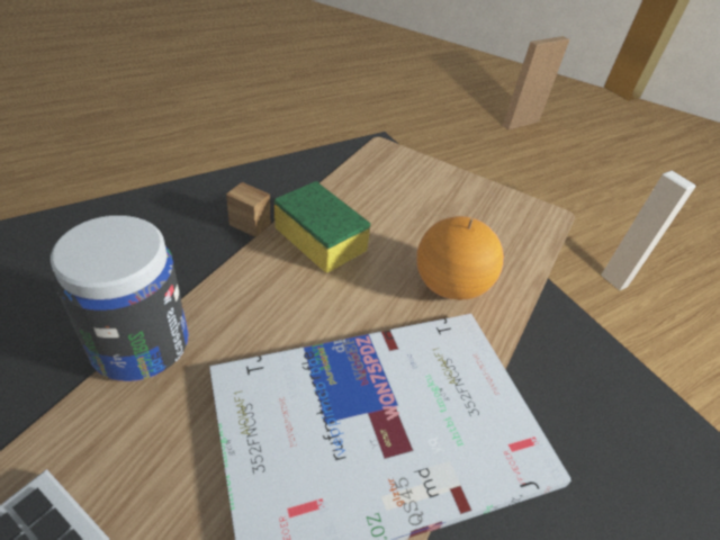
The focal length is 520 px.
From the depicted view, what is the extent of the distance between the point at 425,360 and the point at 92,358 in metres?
0.255

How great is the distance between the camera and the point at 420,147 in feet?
7.632

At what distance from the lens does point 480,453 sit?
0.372 meters

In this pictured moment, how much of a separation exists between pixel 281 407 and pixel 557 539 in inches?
8.24

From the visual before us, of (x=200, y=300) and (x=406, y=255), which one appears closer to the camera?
(x=200, y=300)

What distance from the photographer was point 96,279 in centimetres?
32.4

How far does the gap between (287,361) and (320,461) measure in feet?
0.283

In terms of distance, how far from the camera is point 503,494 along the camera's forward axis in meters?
0.353

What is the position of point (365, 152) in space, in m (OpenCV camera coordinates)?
(0.006, -0.150, 0.660)

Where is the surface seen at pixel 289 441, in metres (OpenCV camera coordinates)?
(-0.050, 0.121, 0.365)

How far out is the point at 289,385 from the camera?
0.397 m

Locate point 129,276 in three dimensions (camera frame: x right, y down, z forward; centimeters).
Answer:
(-14.7, 0.4, 32.9)

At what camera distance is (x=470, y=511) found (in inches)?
13.50

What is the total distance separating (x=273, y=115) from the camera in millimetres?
2402

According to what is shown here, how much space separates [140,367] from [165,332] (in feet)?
0.111

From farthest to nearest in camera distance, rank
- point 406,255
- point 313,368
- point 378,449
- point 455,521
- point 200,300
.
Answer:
point 406,255 → point 200,300 → point 313,368 → point 378,449 → point 455,521

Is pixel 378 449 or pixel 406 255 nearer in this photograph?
pixel 378 449

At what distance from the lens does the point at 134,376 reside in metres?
0.388

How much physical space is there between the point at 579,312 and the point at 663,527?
0.644 feet

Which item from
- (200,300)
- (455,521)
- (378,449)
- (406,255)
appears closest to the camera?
(455,521)

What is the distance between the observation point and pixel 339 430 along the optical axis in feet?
1.228

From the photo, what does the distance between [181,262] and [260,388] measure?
0.170m

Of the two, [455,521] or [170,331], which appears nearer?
[455,521]
